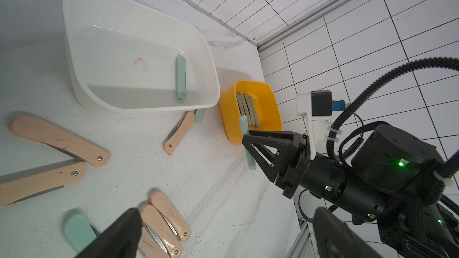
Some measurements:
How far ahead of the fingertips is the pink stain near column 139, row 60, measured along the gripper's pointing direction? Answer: 265 millimetres.
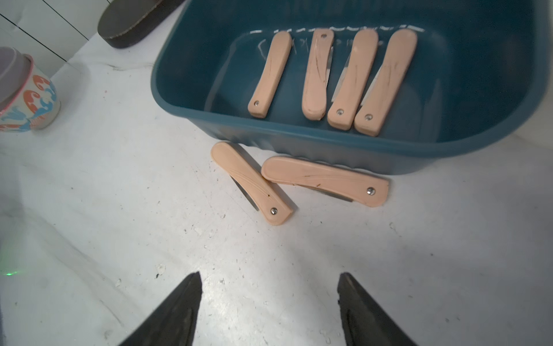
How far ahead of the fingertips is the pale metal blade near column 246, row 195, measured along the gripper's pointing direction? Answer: 88 millimetres.
